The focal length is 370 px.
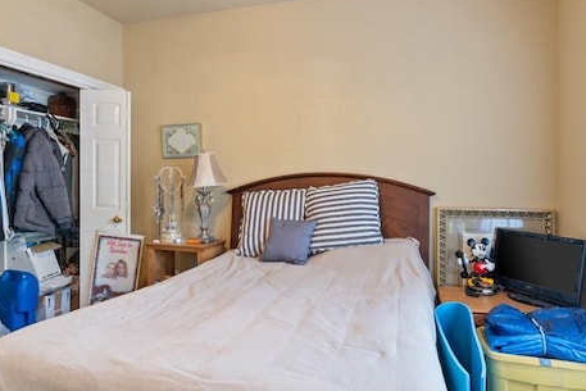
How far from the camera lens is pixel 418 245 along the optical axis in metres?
2.55

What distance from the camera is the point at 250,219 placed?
8.65 feet

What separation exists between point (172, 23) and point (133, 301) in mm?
2597

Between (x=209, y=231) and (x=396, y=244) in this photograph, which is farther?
(x=209, y=231)

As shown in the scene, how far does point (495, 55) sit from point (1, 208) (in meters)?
3.65

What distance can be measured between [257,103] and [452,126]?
152 cm

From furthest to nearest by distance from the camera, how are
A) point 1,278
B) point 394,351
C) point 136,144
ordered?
point 136,144
point 1,278
point 394,351

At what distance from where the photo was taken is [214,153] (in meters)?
3.12

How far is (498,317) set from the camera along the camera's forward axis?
1742 mm

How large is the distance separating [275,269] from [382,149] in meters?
1.23

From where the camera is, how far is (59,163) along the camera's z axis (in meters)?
3.11

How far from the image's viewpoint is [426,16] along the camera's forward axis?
8.50 ft

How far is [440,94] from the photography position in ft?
8.49

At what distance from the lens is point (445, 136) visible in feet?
8.50

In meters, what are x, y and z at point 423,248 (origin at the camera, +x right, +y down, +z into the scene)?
(0.94, 0.37, 2.60)

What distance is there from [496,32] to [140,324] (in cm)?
275

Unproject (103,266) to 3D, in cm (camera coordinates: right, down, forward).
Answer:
(-152, 56, 302)

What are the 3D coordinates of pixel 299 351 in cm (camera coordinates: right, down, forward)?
(2, 47, 112)

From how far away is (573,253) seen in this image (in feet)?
6.46

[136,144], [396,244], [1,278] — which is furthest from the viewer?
[136,144]

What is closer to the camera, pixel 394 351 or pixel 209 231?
pixel 394 351

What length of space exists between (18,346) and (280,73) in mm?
2401

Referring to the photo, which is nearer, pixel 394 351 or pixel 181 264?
pixel 394 351
